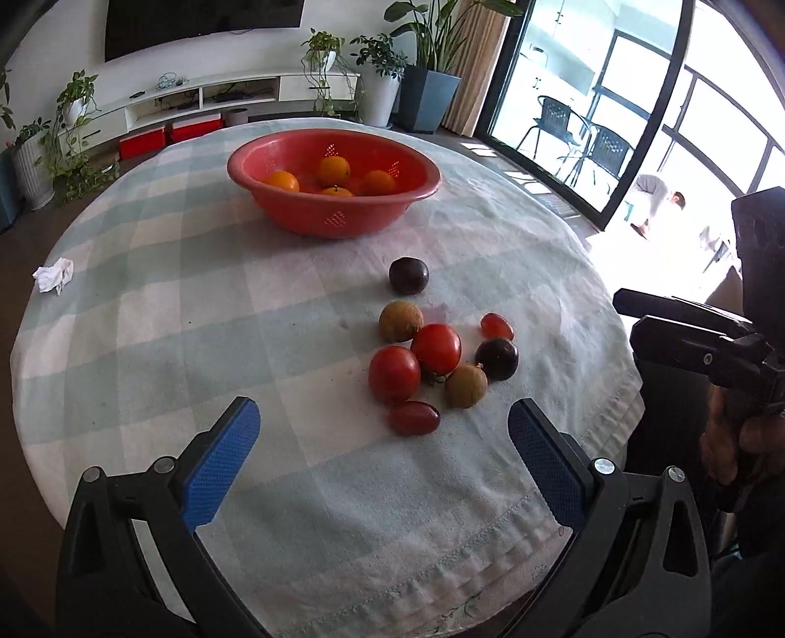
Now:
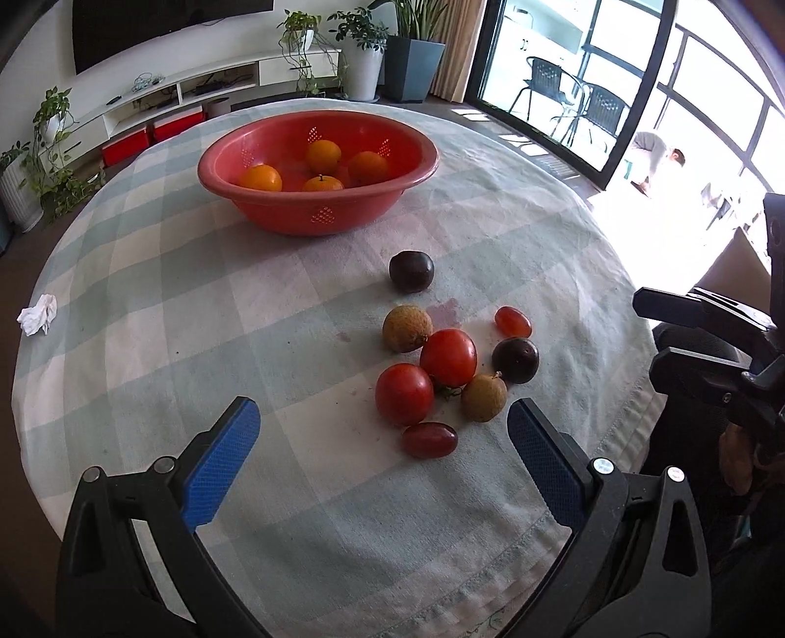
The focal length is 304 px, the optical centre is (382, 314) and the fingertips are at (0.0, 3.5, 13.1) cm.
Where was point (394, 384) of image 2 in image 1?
[386, 363]
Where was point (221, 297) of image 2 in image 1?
[235, 281]
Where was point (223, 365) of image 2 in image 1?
[232, 338]
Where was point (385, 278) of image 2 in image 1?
[385, 279]
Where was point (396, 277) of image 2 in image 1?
[395, 279]
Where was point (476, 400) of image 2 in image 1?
[459, 389]
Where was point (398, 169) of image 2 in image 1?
[405, 186]
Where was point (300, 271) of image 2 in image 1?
[310, 267]
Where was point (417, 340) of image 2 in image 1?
[409, 330]
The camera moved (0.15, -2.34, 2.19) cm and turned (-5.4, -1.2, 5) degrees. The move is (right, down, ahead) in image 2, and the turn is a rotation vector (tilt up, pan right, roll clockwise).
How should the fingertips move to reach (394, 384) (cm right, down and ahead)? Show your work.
Match in image 1: (386, 363)
Lens distortion: small
With the camera's turn undone = (386, 363) rotated by (5.4, 1.2, -5) degrees = (395, 333)
Disparity in y = 333 − 384 = -51 px
Pixels from centre = 333 − 314 = 19 px
Depth = (focal length × move down − pixels from centre × move ahead) / disparity = (304 × (-2.34) − 19 × 2.19) / (-51) = (-711.36 − 41.61) / (-51) = -752.97 / (-51) = 14.8 cm
Right of the camera = (x − centre x) × depth / focal length = (394 − 382) × 14.8 / 304 = 0.6 cm
Down from the camera = (y − centre y) × depth / focal length = (384 − 314) × 14.8 / 304 = 3.4 cm
From the fingertips = (right, down, depth) − fingertips = (0.6, 3.4, 14.8) − (0.0, 3.5, 13.1) = (0.6, -0.1, 1.7) cm
Would the fingertips close on that exact spot? no
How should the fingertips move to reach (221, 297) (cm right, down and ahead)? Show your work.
Match in image 1: (235, 281)
Lens distortion: large, but it mostly cancels out here
With the camera's turn undone = (235, 281) rotated by (5.4, 1.2, -5) degrees = (237, 265)
Disparity in y = 265 − 297 = -32 px
Pixels from centre = 265 − 314 = -49 px
Depth = (focal length × move down − pixels from centre × move ahead) / disparity = (304 × (-2.34) − (-49) × 2.19) / (-32) = (-711.36 − (-107.31)) / (-32) = -604.05 / (-32) = 18.9 cm
Right of the camera ≈ -11.2 cm
Down from the camera ≈ -1.1 cm
From the fingertips = (right, down, depth) − fingertips = (-11.2, -1.1, 18.9) − (0.0, 3.5, 13.1) = (-11.2, -4.6, 5.8) cm
Would the fingertips close on that exact spot? no
